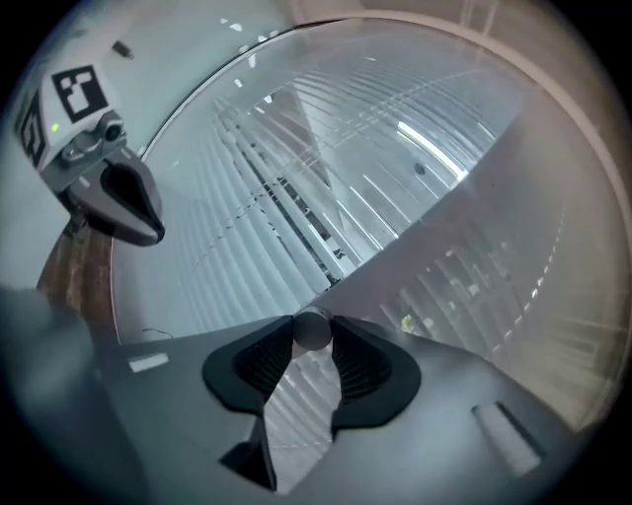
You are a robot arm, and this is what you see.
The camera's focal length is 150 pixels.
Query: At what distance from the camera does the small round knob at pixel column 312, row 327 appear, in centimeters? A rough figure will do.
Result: I'd estimate 10 centimeters.
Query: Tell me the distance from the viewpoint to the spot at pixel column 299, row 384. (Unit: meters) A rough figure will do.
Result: Looks like 0.10 meters.
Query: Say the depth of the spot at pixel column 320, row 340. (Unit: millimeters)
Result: Roughly 98 millimeters.
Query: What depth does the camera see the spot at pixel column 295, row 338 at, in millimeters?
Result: I'd estimate 97 millimeters.
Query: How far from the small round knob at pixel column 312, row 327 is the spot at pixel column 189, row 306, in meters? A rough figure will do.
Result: I'd say 0.18 meters.
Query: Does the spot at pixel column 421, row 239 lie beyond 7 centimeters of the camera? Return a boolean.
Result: True
